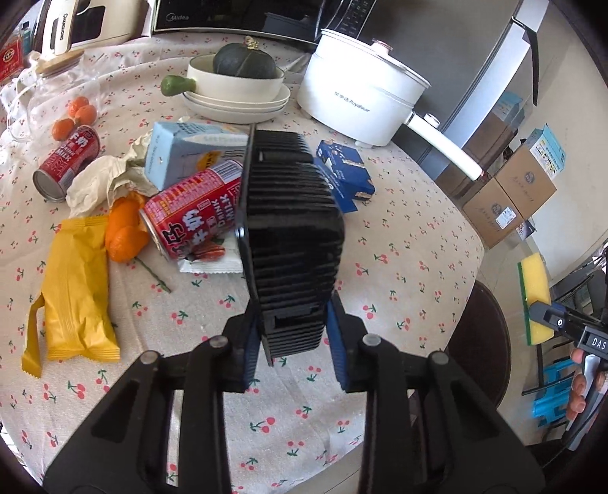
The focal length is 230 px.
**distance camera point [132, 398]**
4.8 centimeters

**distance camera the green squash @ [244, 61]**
25.0 centimeters

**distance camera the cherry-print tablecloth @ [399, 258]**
24.8 centimeters

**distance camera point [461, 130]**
41.8 centimeters

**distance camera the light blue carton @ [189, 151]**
15.7 centimeters

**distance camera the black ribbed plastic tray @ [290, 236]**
7.0 centimeters

